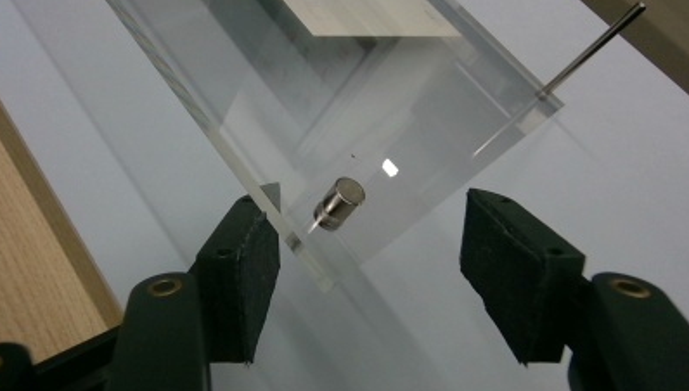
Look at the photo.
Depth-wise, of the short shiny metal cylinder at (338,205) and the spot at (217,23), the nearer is the short shiny metal cylinder at (338,205).
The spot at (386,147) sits 16.8 cm from the camera.
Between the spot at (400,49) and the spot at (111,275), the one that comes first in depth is the spot at (111,275).
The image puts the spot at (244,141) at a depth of 14.4 cm.
